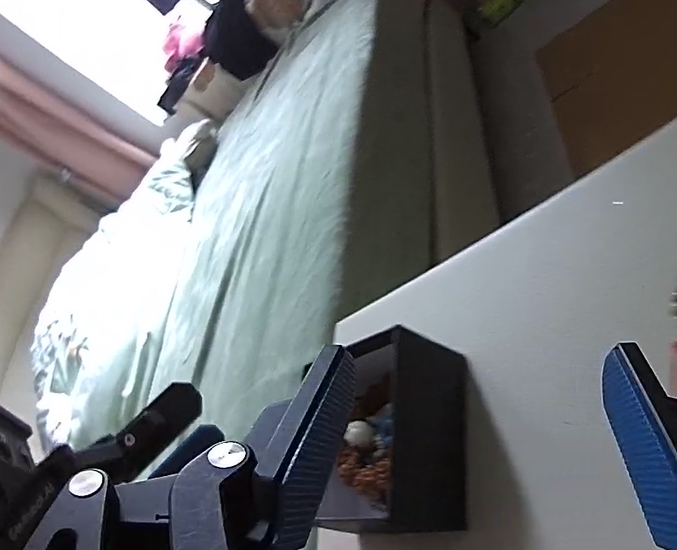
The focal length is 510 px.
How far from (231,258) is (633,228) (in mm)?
726

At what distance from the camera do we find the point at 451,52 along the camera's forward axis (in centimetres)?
114.9

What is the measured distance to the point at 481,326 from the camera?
0.32m

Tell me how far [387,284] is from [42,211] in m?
2.31

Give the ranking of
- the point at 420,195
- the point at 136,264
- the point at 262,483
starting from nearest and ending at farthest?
the point at 262,483 → the point at 420,195 → the point at 136,264

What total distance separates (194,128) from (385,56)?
3.606 feet

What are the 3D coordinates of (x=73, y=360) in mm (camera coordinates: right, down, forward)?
(-653, 214, 1111)

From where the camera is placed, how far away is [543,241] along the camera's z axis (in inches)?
11.78

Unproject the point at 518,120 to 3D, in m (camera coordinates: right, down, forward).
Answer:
(0.415, -0.365, 1.110)

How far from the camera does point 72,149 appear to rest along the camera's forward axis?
2.04m

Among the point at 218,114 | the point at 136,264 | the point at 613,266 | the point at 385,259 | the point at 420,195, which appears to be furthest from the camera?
the point at 218,114

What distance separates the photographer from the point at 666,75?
767mm

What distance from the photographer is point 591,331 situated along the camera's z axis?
244 millimetres

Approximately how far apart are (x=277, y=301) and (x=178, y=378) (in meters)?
0.38

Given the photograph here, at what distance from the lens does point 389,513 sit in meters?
0.23

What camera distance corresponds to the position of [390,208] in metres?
0.67

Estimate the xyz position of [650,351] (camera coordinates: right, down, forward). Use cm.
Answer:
(14.5, 4.0, 20.8)

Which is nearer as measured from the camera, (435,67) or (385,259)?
(385,259)

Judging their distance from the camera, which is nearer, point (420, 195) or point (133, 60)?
point (420, 195)

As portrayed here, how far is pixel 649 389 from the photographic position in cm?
8.4

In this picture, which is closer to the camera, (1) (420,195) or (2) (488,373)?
(2) (488,373)

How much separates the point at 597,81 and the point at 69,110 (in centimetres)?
205.3

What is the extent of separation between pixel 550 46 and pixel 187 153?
1.23 m
